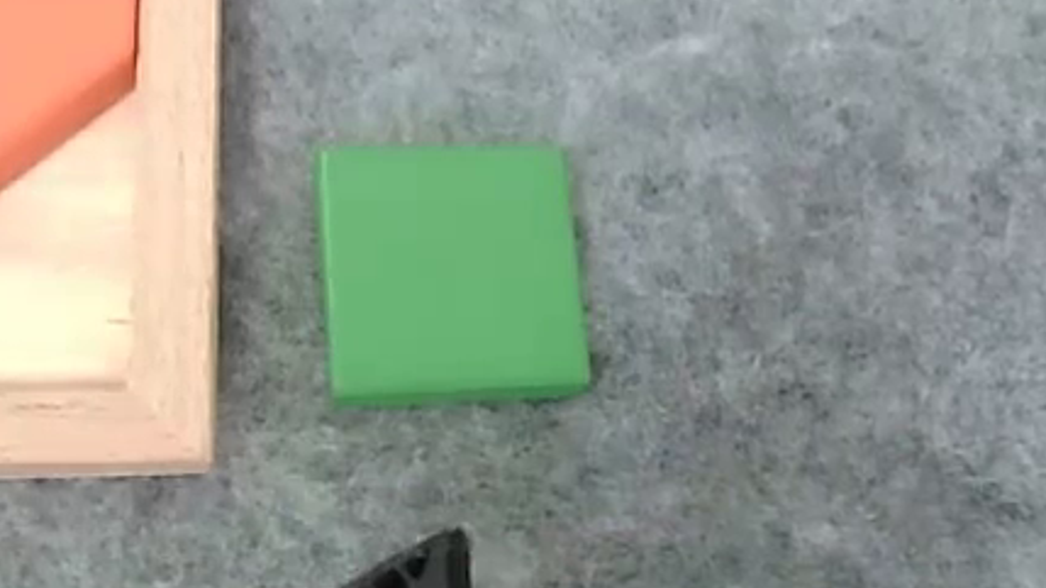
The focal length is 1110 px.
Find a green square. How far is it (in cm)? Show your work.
Location: (449, 274)
Endpoints: (323, 279), (579, 264)
Span in the image = √((579 - 323)² + (279 - 264)²) = 256 px
Actual span ≈ 3.6 cm
Distance = focal length × actual span / span in the image = 1110 × 3.6 / 256 = 15.6 cm
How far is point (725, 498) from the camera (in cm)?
16.3
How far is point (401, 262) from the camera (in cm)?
15.3
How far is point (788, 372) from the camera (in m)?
0.170
